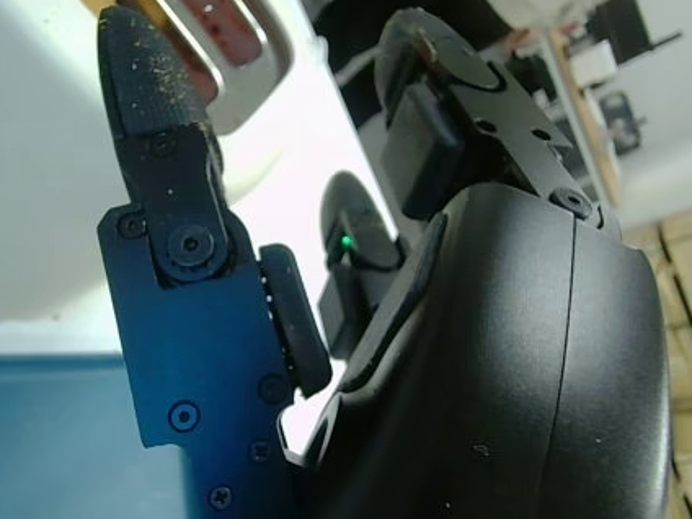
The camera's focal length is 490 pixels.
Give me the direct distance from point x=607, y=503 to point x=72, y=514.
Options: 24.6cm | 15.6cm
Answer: 24.6cm
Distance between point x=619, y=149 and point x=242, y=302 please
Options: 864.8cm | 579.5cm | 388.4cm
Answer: 388.4cm
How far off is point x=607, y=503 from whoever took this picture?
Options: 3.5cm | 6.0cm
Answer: 6.0cm
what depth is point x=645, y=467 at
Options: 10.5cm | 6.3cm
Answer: 6.3cm
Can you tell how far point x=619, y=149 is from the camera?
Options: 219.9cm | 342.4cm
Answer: 342.4cm
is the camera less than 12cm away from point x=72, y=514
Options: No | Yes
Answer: No
